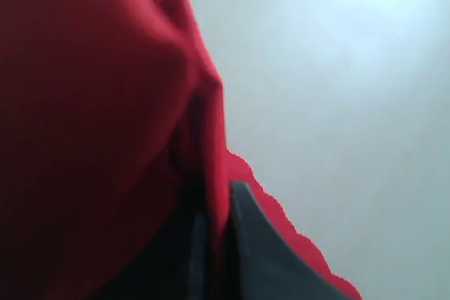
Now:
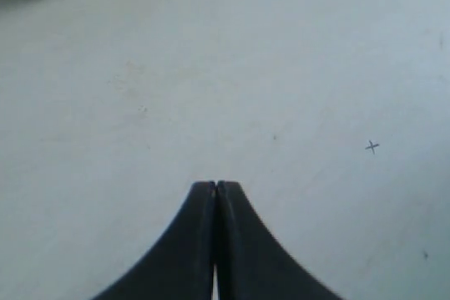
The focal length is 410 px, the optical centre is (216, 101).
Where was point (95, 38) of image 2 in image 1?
out of view
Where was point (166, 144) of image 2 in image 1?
out of view
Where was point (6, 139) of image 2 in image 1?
out of view
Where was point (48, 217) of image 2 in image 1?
out of view
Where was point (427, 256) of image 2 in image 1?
out of view
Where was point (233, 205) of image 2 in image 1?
on the gripper
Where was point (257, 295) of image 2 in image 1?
on the gripper
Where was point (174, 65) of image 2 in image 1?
out of view
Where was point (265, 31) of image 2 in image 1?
out of view
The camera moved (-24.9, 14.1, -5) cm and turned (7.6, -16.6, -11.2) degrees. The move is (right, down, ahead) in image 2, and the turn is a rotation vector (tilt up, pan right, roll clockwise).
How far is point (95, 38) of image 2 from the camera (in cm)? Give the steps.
Same point in image 1: out of view, so can't triangulate
Depth ≈ 30.5 cm
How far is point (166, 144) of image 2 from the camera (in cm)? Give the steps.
Same point in image 1: out of view, so can't triangulate
Depth ≈ 27.5 cm
